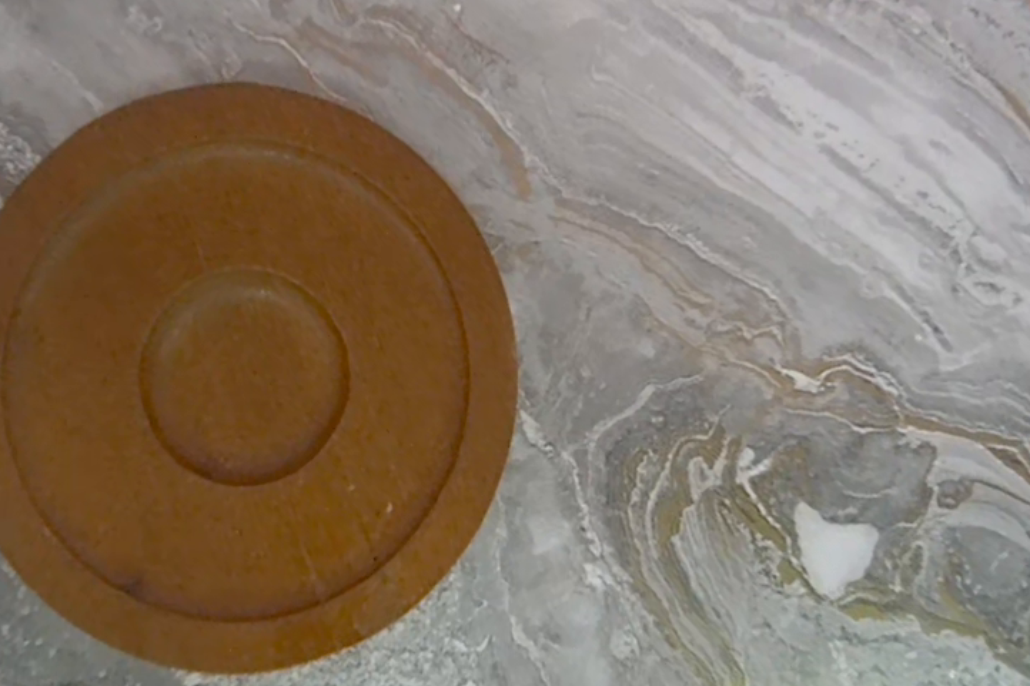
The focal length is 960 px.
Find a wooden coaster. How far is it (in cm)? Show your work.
Position in the image: (230, 375)
Opposite edges: (233, 86), (233, 671)
Apparent size = 671 - 86 = 585 px
Physical size ~ 10.9 cm
Depth = focal length * physical size / apparent size = 960 * 10.9 / 585 = 17.9 cm
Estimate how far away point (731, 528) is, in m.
0.216
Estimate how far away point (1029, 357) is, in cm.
23.3
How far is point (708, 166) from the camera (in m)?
0.223
